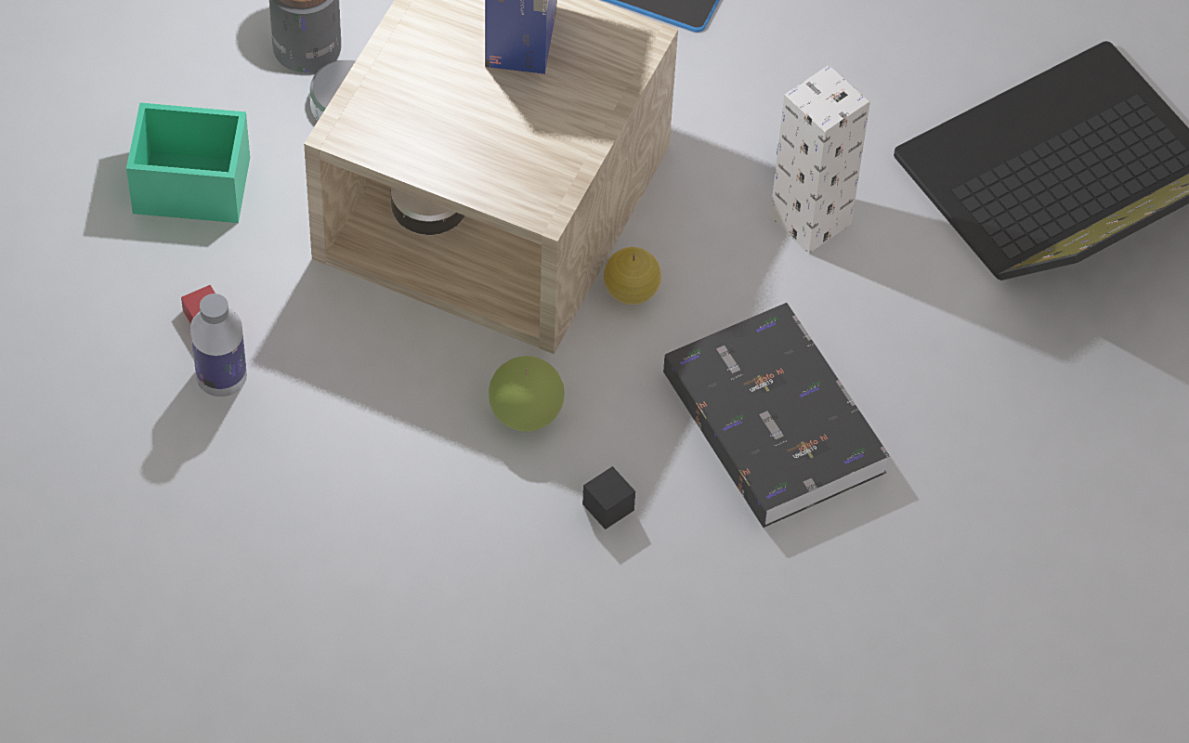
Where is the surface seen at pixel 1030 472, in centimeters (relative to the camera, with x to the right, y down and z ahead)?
(46.6, 10.8, 372.5)

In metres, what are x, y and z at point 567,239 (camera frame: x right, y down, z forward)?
(-0.029, -0.139, 3.652)

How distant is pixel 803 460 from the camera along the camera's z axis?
3.684 meters

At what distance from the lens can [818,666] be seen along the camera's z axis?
358.7 centimetres

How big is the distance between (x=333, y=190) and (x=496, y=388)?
291mm

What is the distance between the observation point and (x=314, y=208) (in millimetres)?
3768

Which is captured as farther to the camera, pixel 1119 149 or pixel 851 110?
pixel 1119 149

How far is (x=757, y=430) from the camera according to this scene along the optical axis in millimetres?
3703

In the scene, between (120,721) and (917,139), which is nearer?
(120,721)

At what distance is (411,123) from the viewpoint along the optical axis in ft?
12.126

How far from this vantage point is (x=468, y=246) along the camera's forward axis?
384.6cm

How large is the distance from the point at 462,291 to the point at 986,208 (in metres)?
0.598

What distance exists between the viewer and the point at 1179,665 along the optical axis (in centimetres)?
360.0

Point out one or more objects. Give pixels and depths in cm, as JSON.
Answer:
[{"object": "bin", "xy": [189, 162], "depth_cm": 391.7}, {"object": "block", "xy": [608, 498], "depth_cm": 364.6}]

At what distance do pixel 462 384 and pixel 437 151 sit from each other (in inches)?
10.33

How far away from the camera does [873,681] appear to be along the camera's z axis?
357.9 cm

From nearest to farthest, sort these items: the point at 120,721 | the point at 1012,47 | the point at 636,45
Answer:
1. the point at 120,721
2. the point at 636,45
3. the point at 1012,47

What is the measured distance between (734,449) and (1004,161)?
0.515 m
